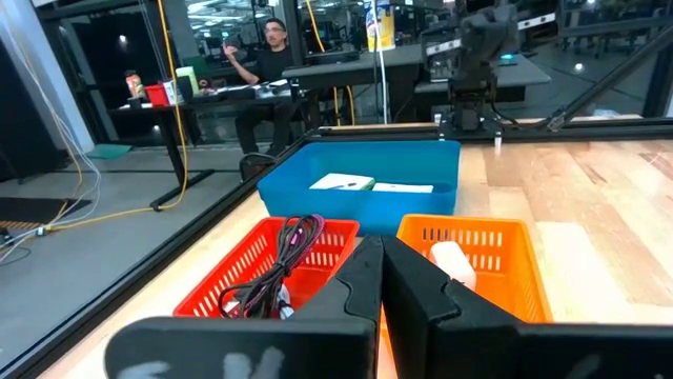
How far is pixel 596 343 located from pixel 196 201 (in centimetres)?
293.7

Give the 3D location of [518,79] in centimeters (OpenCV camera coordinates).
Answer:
(49.6, -31.4, 93.5)

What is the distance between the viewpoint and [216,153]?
3.912m

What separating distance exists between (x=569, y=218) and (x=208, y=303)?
0.415m

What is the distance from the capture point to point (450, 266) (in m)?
0.290

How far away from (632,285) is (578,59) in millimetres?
3279

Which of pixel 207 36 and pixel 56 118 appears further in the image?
pixel 56 118

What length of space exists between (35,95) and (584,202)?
16.868ft

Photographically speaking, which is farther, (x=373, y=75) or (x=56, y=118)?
(x=56, y=118)

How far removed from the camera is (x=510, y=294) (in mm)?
306

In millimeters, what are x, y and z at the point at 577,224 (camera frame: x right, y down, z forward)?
(279, 37, 395)

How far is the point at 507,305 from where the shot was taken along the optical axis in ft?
0.971

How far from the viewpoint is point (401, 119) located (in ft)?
3.483

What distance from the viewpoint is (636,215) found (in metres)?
0.398

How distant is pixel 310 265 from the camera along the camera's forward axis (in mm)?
377

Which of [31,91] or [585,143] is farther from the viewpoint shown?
[31,91]

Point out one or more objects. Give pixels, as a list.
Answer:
- dark-red cord (289, 251)

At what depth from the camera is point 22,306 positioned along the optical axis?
69.08 inches
